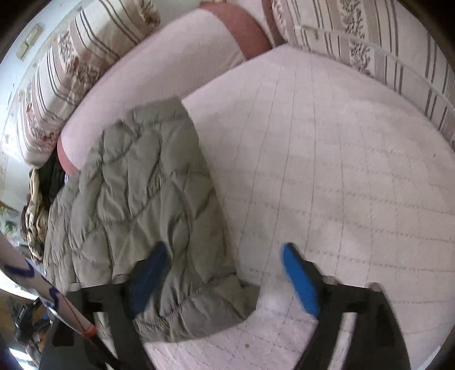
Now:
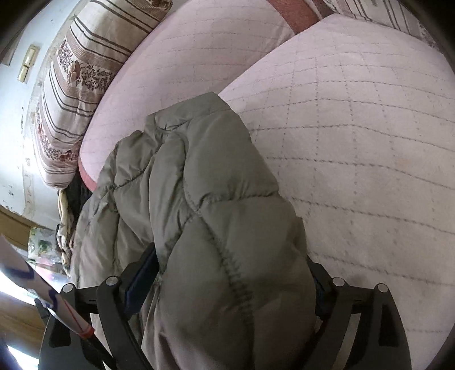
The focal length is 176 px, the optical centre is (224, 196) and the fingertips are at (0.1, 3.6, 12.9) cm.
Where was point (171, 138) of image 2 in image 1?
[149, 132]
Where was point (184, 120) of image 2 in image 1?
[157, 120]
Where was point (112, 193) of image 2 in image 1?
[101, 168]
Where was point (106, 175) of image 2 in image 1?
[97, 154]
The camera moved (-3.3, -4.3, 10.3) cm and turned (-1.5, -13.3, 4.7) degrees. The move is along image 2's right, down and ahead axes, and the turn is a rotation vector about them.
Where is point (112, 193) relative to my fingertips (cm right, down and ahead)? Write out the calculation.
Same point in image 1: (101, 168)
Lens distortion: too large to triangulate
Estimated depth ≈ 13.5 cm
Right of the camera ≈ -10.1 cm
Down from the camera ≈ -0.2 cm
From the fingertips = (right, down, depth) - fingertips = (-10.1, -0.2, 13.5) - (0.1, 3.6, 12.9) = (-10.2, -3.8, 0.6) cm
Between the fingers? no
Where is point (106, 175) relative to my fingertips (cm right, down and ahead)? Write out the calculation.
Same point in image 1: (97, 154)
Lens distortion: too large to triangulate
Estimated depth ≈ 14.7 cm
Right of the camera ≈ -11.9 cm
Down from the camera ≈ -2.1 cm
From the fingertips = (right, down, depth) - fingertips = (-11.9, -2.1, 14.7) - (0.1, 3.6, 12.9) = (-12.0, -5.7, 1.8) cm
Between the fingers? no
